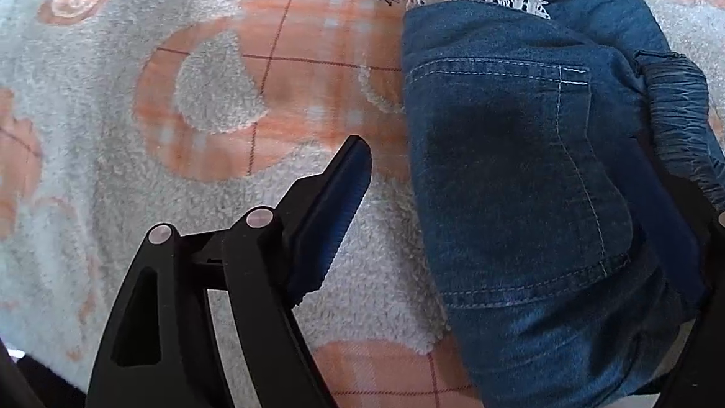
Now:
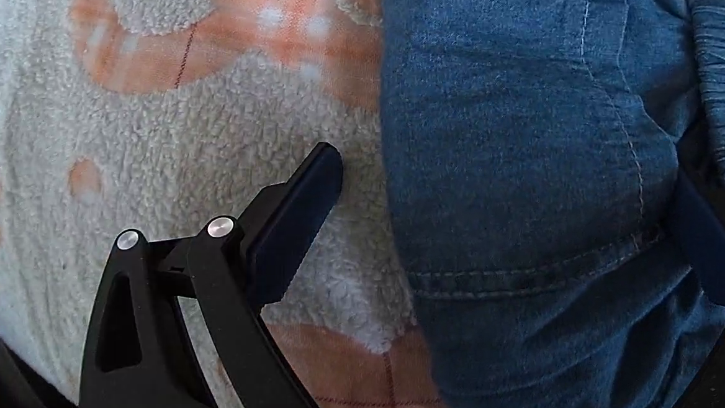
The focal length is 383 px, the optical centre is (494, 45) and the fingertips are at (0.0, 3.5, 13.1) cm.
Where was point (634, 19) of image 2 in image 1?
[597, 102]
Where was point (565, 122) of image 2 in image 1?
[541, 190]
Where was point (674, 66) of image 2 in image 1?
[633, 133]
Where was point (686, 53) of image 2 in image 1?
[643, 122]
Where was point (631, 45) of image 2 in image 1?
[596, 122]
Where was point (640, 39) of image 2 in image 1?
[603, 116]
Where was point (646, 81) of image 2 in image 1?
[610, 148]
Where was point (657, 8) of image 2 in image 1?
[619, 86]
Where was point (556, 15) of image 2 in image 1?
[535, 106]
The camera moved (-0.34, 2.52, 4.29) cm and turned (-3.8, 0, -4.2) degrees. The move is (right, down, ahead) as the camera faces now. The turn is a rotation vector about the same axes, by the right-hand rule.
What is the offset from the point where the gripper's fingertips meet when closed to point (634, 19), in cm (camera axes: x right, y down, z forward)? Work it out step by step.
In image 1: (597, 102)
Lens distortion: too large to triangulate
Estimated depth ≈ 11.9 cm
Right of the camera ≈ 4.5 cm
Down from the camera ≈ -0.8 cm
From the fingertips = (right, down, depth) - fingertips = (4.5, -0.8, 11.9) - (0.0, 3.5, 13.1) = (4.5, -4.3, -1.2) cm
Between the fingers? no
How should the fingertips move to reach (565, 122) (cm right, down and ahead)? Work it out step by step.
In image 1: (541, 190)
Lens distortion: too large to triangulate
Estimated depth ≈ 9.3 cm
Right of the camera = (x - centre x) × depth / focal length = (565 - 494) × 9.3 / 383 = 1.7 cm
Down from the camera = (y - centre y) × depth / focal length = (122 - 45) × 9.3 / 383 = 1.9 cm
From the fingertips = (right, down, depth) - fingertips = (1.7, 1.9, 9.3) - (0.0, 3.5, 13.1) = (1.7, -1.6, -3.8) cm
Between the fingers? no
